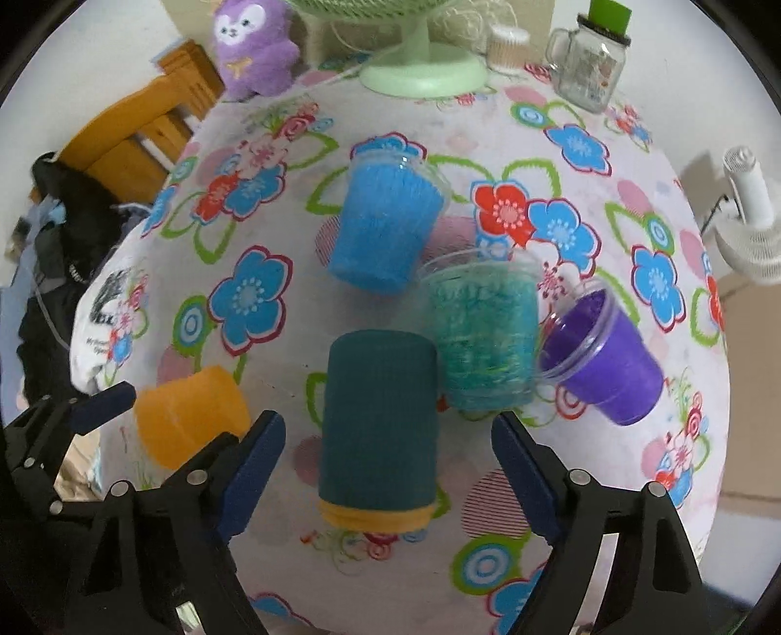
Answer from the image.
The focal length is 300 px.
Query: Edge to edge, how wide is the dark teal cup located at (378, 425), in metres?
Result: 0.063
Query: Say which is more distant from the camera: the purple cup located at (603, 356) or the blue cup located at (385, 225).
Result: blue cup
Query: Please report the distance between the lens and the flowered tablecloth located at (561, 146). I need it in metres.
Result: 0.239
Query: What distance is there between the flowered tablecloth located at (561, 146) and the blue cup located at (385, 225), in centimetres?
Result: 24.4
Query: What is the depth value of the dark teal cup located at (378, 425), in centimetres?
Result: 14.4
